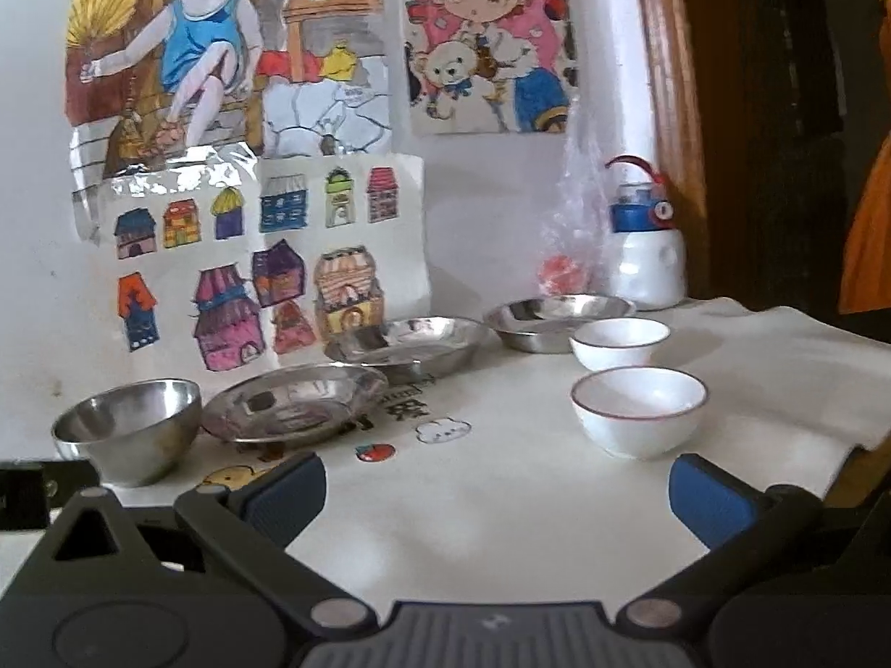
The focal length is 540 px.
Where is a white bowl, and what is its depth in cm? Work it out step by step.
Location: (629, 430)
Opposite edges: (576, 412), (701, 412)
Span in the image = 701 - 576 = 125 px
Physical span ~ 7.5 cm
Depth = focal length * physical span / span in the image = 540 * 7.5 / 125 = 32.4 cm
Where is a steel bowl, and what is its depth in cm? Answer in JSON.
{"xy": [147, 430], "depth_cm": 28.5}
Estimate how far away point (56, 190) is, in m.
0.40
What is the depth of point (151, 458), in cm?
29.4
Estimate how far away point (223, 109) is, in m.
0.48
